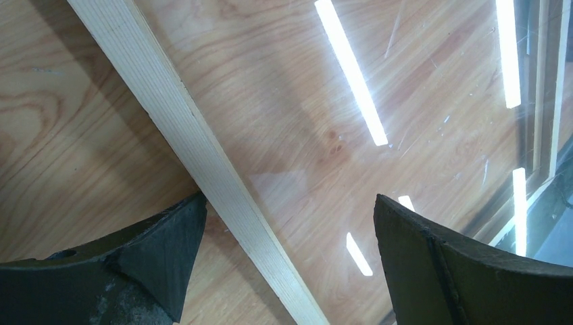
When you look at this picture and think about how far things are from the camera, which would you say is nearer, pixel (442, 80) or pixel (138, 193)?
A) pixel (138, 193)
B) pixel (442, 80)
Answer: A
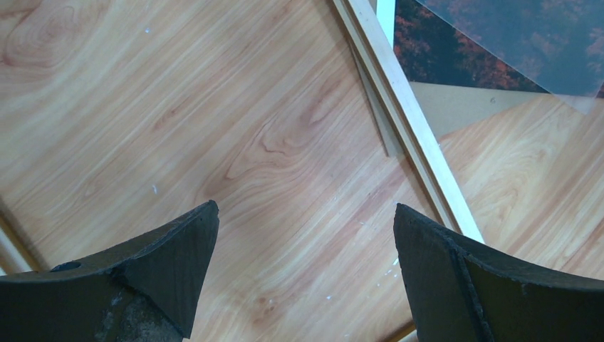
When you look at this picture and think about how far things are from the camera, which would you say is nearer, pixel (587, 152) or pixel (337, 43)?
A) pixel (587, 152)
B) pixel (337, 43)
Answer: B
